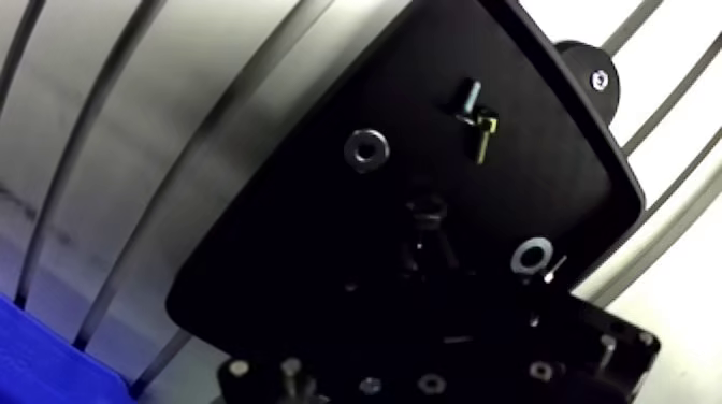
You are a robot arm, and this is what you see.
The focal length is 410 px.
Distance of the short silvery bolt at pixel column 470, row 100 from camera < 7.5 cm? No
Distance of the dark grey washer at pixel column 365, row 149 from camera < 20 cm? Yes
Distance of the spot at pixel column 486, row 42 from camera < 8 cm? No
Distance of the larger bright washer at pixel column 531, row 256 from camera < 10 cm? No
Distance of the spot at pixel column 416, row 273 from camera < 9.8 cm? No
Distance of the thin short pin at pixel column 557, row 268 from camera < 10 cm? No
